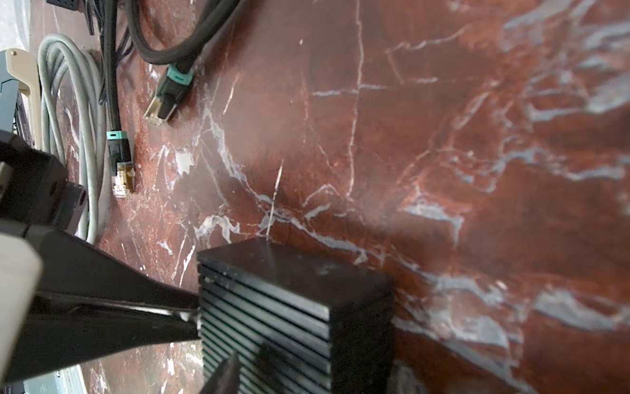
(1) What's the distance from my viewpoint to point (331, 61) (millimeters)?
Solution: 107 mm
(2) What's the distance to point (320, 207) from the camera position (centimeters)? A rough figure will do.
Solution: 11 cm
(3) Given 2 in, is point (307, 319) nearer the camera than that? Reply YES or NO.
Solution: NO
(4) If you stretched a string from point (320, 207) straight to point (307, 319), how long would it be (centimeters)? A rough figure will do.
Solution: 4 cm
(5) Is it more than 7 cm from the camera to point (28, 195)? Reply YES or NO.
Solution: YES
